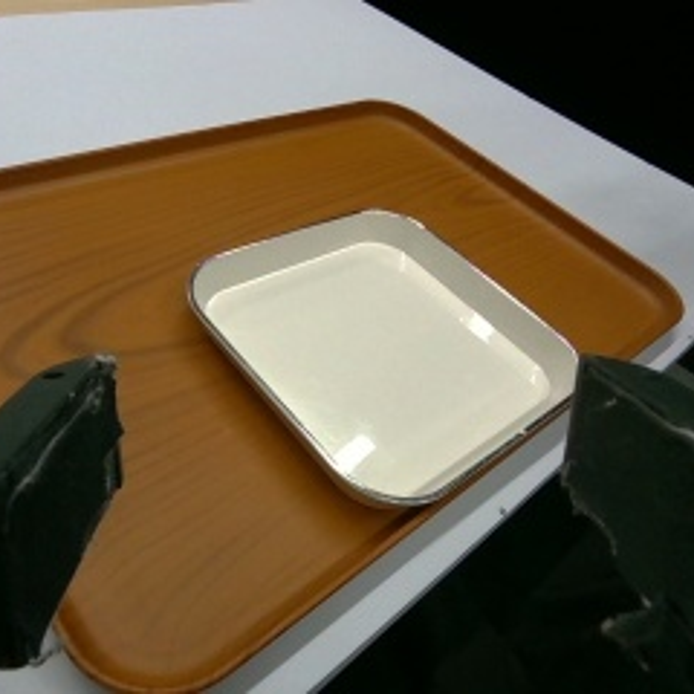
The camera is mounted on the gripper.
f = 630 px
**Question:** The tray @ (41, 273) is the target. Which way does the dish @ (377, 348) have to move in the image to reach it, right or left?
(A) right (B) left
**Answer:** B

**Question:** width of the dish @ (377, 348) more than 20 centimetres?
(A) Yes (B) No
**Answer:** B

